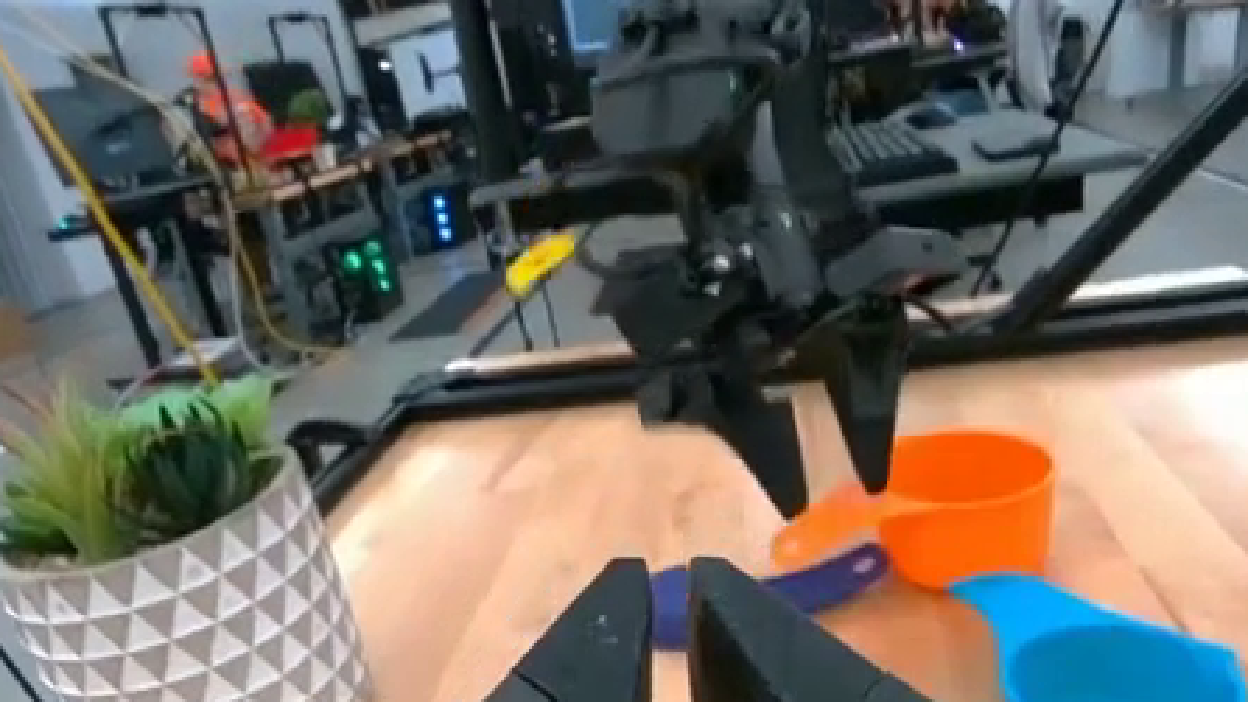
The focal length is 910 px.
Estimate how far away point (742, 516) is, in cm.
54.1
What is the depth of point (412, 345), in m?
4.519
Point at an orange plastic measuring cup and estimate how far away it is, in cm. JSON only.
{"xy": [955, 516], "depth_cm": 40.0}
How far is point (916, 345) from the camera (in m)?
0.705
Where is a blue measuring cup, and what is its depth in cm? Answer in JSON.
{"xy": [1123, 689], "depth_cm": 32.4}
